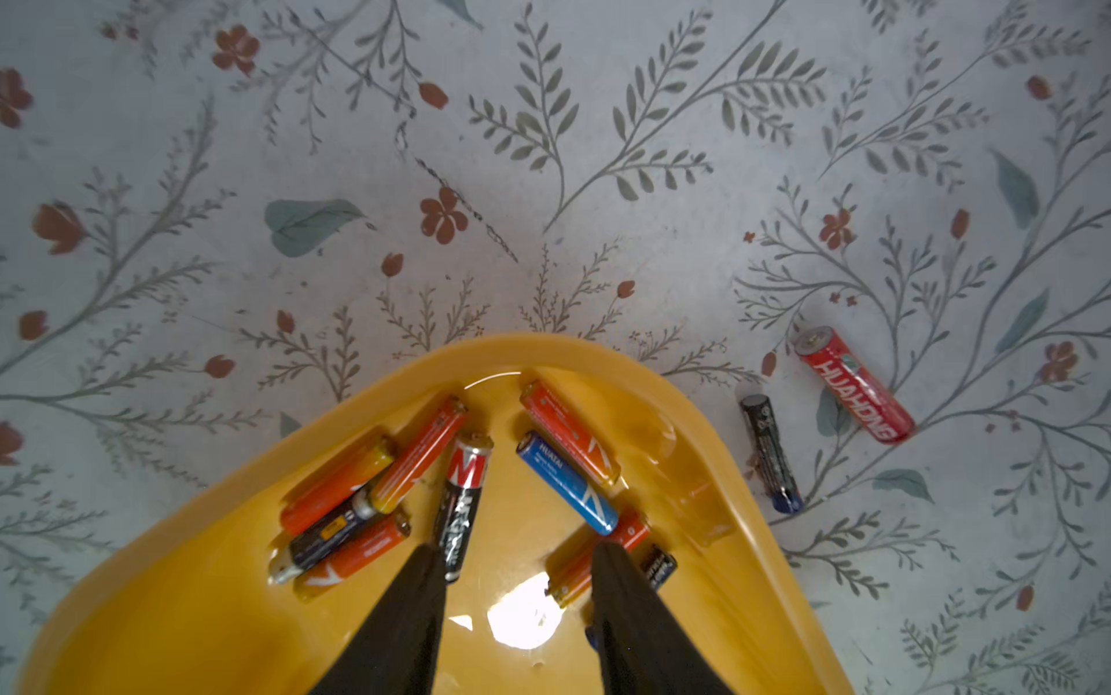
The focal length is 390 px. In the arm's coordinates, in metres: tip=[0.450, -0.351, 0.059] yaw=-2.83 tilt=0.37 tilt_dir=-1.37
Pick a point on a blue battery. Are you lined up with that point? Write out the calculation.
Blue battery: at (565, 483)
Where the gripper would land: (524, 476)
Offset right in the image ~ 0.014 m
Offset up in the image ~ 0.000 m
Image right, in the arm's axes = (cos(yaw), sin(yaw)) = (cos(-2.83), sin(-2.83)) = (-0.952, -0.307)
Image up, in the arm's axes = (-sin(yaw), cos(yaw)) = (0.307, -0.952)
Move = offset right * image right + offset up * image up = 0.014 * (-0.952, -0.307) + 0.000 * (0.307, -0.952) = (-0.013, -0.004) m
Goal = tip + move = (0.450, -0.351) + (-0.013, -0.004) = (0.437, -0.355) m
Length of the move = sqrt((-0.013)**2 + (-0.004)**2) = 0.014 m
Lined up (within 0.02 m)? 0.014 < 0.02, so yes
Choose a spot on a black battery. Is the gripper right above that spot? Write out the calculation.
Black battery: at (772, 453)
Where the gripper would land: (524, 476)
Offset right in the image ~ 0.093 m
Offset up in the image ~ 0.007 m
Image right, in the arm's axes = (cos(yaw), sin(yaw)) = (cos(-2.83), sin(-2.83)) = (-0.952, -0.307)
Image up, in the arm's axes = (-sin(yaw), cos(yaw)) = (0.307, -0.952)
Move = offset right * image right + offset up * image up = 0.093 * (-0.952, -0.307) + 0.007 * (0.307, -0.952) = (-0.086, -0.035) m
Goal = tip + move = (0.450, -0.351) + (-0.086, -0.035) = (0.364, -0.386) m
Length of the move = sqrt((-0.086)**2 + (-0.035)**2) = 0.093 m
Lined up (within 0.02 m)? 0.093 >= 0.02, so no
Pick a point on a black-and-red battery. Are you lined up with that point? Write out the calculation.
Black-and-red battery: at (463, 498)
Where the gripper would land: (524, 476)
Offset right in the image ~ -0.022 m
Offset up in the image ~ -0.003 m
Image right, in the arm's axes = (cos(yaw), sin(yaw)) = (cos(-2.83), sin(-2.83)) = (-0.952, -0.307)
Image up, in the arm's axes = (-sin(yaw), cos(yaw)) = (0.307, -0.952)
Move = offset right * image right + offset up * image up = -0.022 * (-0.952, -0.307) + (-0.003) * (0.307, -0.952) = (0.020, 0.010) m
Goal = tip + move = (0.450, -0.351) + (0.020, 0.010) = (0.470, -0.341) m
Length of the move = sqrt(0.020**2 + 0.010**2) = 0.022 m
Lined up (within 0.02 m)? 0.022 >= 0.02, so no
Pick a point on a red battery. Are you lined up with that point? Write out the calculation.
Red battery: at (854, 386)
Where the gripper would land: (524, 476)
Offset right in the image ~ 0.121 m
Offset up in the image ~ 0.030 m
Image right, in the arm's axes = (cos(yaw), sin(yaw)) = (cos(-2.83), sin(-2.83)) = (-0.952, -0.307)
Image up, in the arm's axes = (-sin(yaw), cos(yaw)) = (0.307, -0.952)
Move = offset right * image right + offset up * image up = 0.121 * (-0.952, -0.307) + 0.030 * (0.307, -0.952) = (-0.106, -0.066) m
Goal = tip + move = (0.450, -0.351) + (-0.106, -0.066) = (0.344, -0.417) m
Length of the move = sqrt((-0.106)**2 + (-0.066)**2) = 0.125 m
Lined up (within 0.02 m)? 0.125 >= 0.02, so no
